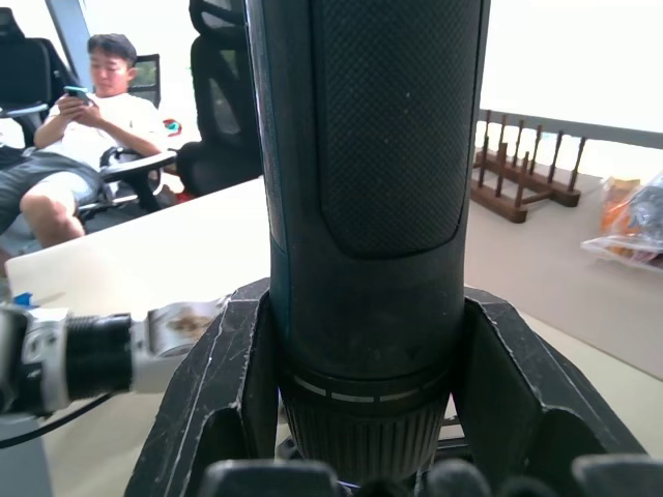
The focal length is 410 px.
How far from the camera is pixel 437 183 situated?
0.06 metres

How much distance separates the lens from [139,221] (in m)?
0.64

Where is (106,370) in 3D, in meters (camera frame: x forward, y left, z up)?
(0.268, 0.150, -0.084)

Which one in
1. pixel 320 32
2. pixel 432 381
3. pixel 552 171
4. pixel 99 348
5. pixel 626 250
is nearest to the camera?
pixel 320 32

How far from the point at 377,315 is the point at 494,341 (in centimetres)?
2.1

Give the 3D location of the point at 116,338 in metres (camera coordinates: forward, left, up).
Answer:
(0.275, 0.146, -0.064)

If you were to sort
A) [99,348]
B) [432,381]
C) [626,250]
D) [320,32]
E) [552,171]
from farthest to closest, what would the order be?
1. [552,171]
2. [626,250]
3. [99,348]
4. [432,381]
5. [320,32]

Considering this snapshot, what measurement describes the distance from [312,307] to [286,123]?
3.1cm

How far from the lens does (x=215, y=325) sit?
7.4 cm

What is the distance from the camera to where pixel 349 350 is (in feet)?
0.23

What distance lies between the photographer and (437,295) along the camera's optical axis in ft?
0.23

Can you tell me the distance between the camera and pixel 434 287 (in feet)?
0.23

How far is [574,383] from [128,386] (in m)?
0.29

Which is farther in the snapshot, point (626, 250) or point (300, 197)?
point (626, 250)

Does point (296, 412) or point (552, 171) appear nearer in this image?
point (296, 412)

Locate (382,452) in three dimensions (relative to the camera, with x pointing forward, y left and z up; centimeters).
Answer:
(8.1, -1.0, -4.2)

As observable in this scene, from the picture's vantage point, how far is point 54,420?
32.1 centimetres

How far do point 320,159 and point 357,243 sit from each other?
0.046 ft

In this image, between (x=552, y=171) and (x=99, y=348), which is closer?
(x=99, y=348)

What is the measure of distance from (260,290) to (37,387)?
249 millimetres

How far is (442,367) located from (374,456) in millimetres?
23

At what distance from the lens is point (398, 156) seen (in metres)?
0.06

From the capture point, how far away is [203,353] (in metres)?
0.07
